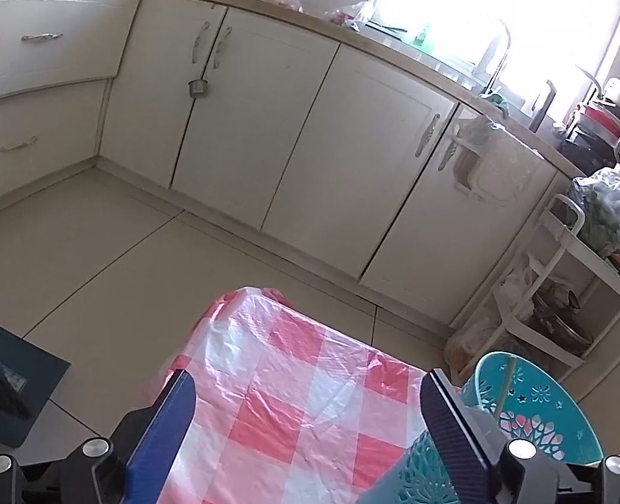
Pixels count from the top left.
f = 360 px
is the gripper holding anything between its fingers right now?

no, nothing gripped

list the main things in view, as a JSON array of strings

["cabinets", "countertop", "faucet", "window", "tiled floor", "checked tablecloth", "perforated plastic basket", "shelf rack", "plastic bags", "gripper fingers"]

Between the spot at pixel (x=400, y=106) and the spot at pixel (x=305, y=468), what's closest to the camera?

The spot at pixel (x=305, y=468)

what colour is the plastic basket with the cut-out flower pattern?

teal

